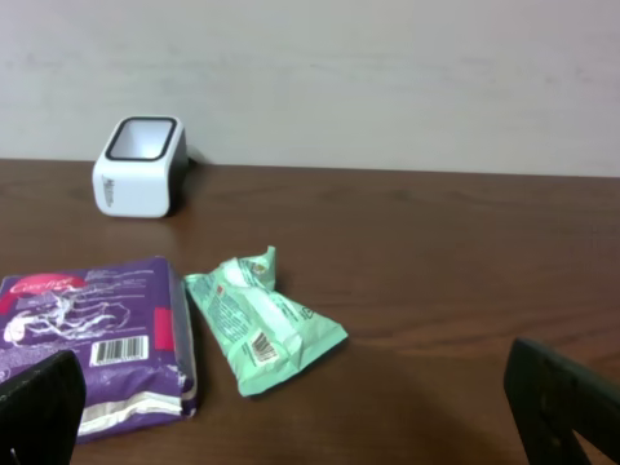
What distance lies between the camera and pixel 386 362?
12.17 inches

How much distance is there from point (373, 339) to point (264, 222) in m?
0.202

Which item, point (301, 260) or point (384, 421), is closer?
point (384, 421)

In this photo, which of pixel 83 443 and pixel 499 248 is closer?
pixel 83 443

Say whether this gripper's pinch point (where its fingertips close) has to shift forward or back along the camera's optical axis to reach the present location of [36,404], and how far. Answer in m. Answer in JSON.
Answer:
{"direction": "back", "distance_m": 0.020}

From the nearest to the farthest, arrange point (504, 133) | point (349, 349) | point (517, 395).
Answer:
point (517, 395), point (349, 349), point (504, 133)

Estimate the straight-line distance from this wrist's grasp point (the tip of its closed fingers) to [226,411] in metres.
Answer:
0.199

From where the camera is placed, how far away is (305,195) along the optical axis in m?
0.535

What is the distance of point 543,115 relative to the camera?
22.01 inches

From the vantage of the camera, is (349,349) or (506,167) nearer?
(349,349)

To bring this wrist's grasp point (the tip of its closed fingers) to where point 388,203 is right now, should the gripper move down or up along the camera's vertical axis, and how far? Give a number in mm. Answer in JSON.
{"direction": "up", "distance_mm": 70}

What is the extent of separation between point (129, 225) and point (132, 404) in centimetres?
27.1

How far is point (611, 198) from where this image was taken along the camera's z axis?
0.545 meters

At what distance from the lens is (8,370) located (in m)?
0.222

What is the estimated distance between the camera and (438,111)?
1.844 ft

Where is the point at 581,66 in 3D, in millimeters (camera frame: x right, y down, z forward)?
(331, -203, 526)

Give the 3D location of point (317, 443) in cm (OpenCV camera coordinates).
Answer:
(0.4, 12.7, 25.3)

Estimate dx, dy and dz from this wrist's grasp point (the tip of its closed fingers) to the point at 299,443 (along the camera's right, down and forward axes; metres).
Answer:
(-0.001, 0.093, 0.158)

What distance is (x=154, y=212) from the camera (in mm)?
468

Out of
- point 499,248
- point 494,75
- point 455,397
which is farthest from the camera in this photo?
point 494,75

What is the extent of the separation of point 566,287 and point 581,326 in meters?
0.051

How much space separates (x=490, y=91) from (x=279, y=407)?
47.3 centimetres

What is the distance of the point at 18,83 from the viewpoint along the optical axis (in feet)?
1.843

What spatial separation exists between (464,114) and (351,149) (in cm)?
15.3

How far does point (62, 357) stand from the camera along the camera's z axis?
8.6cm

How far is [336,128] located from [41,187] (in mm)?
405

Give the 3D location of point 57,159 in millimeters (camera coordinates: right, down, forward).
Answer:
(-389, -113, 620)
